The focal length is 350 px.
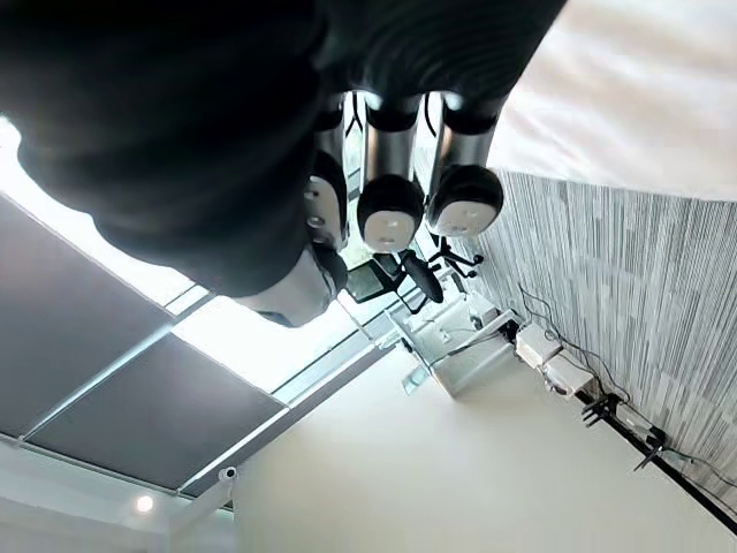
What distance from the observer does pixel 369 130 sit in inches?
4.36

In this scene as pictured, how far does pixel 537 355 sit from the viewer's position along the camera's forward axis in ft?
7.559

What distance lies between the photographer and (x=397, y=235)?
137 millimetres

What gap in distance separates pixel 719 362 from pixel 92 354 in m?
3.103

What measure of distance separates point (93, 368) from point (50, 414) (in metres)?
0.372

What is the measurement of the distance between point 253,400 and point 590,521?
7.711ft

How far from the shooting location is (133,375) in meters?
2.283

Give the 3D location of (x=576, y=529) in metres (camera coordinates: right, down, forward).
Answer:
(1.232, 1.357, 1.953)

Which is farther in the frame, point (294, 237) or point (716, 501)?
point (716, 501)

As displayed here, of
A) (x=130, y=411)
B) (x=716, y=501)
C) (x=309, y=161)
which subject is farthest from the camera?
(x=130, y=411)

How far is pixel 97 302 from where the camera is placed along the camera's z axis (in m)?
2.034

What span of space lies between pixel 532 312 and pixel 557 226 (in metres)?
0.902

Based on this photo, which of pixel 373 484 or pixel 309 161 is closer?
pixel 309 161

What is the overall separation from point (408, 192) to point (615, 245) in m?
1.642

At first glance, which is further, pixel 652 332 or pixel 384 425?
pixel 384 425

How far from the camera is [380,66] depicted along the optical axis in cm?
6.6

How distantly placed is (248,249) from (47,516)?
2.835 metres

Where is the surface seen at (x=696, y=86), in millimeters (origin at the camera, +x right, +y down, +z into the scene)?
(188, -113, 189)

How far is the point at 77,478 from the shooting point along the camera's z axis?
2.273 meters

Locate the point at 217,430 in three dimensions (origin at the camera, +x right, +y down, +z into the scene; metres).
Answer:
(-1.127, 1.119, 2.772)

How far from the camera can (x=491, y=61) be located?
2.66 inches

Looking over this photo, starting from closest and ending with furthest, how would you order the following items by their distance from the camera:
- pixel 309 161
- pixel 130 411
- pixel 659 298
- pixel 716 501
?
pixel 309 161
pixel 659 298
pixel 716 501
pixel 130 411

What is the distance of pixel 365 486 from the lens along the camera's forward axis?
246.5 cm
